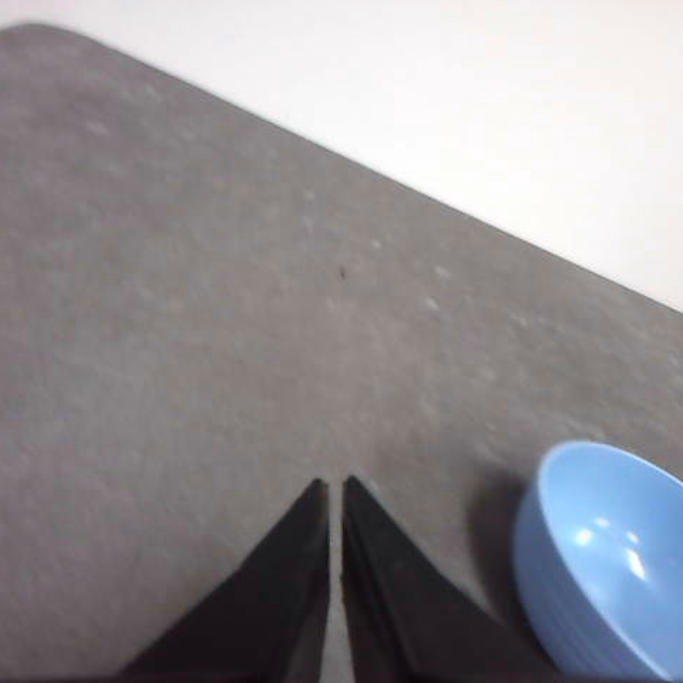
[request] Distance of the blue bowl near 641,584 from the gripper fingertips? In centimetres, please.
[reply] 25.8
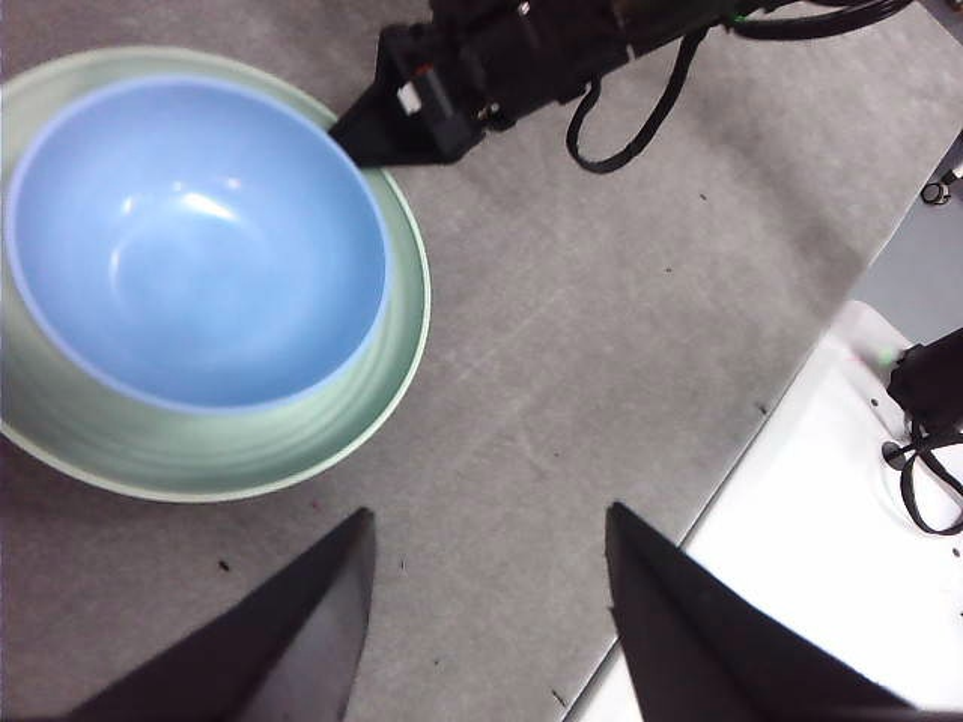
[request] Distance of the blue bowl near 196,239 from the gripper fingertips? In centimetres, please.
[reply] 23.0
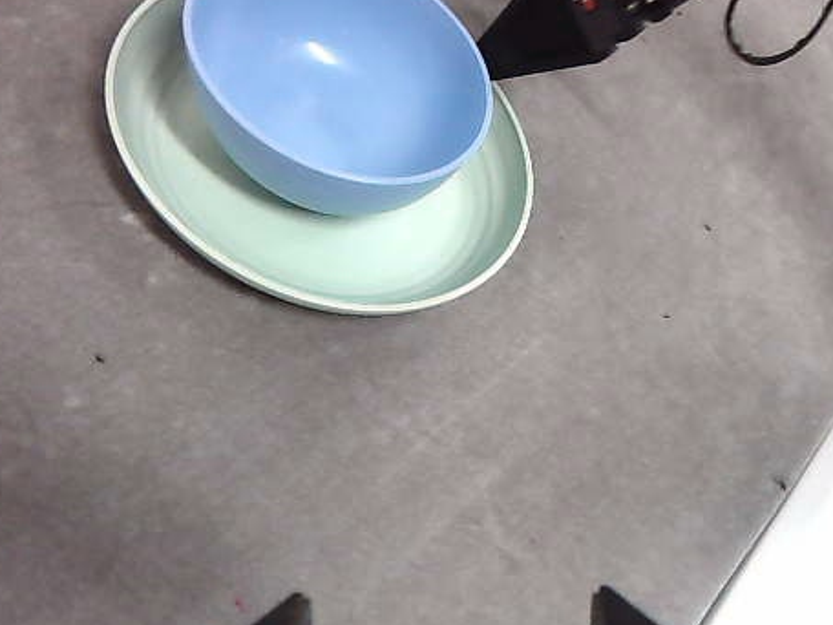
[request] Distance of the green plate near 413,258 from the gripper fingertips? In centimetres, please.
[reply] 29.9
